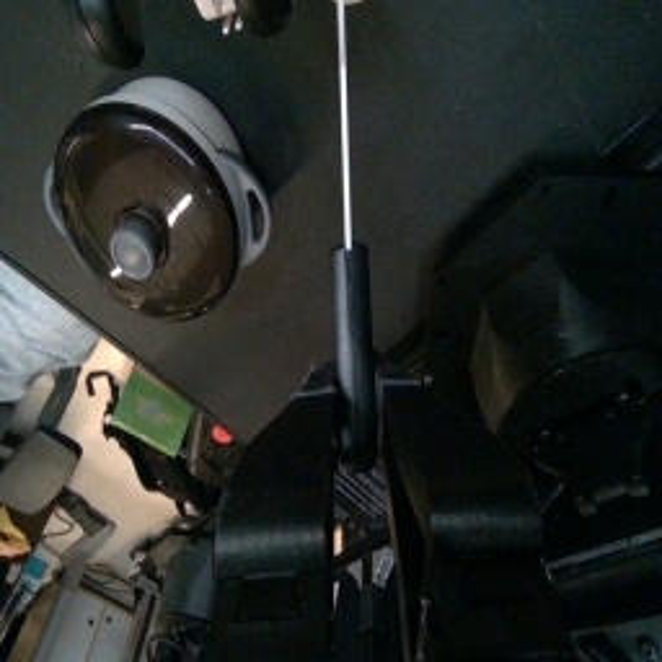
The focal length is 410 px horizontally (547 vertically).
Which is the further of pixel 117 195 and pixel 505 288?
pixel 505 288

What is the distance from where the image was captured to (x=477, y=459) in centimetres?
8.0

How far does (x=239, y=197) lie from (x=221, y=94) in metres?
0.061

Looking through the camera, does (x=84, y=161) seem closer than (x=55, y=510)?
Yes

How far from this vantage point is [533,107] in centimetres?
25.3

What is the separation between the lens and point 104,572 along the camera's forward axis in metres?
2.238

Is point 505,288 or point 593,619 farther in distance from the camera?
point 505,288

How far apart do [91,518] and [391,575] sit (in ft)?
6.328

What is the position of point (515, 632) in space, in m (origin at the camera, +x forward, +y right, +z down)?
(0.065, 0.030, 0.036)

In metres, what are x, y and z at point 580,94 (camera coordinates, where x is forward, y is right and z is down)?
(0.246, 0.153, -0.109)

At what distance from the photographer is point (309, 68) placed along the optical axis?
255mm

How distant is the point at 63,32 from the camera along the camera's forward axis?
258 millimetres

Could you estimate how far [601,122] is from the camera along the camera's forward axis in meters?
0.253

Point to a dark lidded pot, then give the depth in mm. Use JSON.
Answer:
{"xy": [156, 202], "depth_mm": 237}

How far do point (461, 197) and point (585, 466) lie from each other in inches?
6.00

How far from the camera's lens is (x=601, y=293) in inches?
9.66

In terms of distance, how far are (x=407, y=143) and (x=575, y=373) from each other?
6.23 inches

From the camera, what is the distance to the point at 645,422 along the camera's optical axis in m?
0.230
